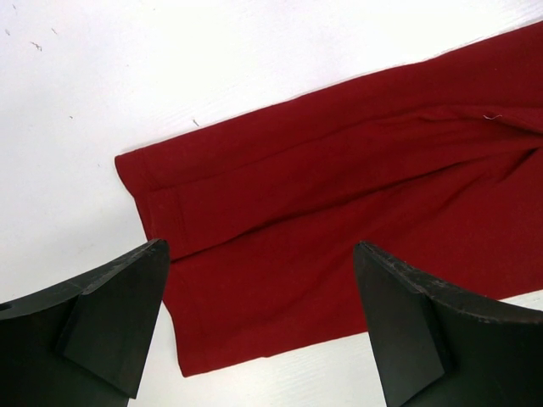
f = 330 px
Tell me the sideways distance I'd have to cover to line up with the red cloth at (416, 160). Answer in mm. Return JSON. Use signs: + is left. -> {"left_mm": -116}
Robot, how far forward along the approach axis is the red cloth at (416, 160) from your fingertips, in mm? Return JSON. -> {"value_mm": 106}
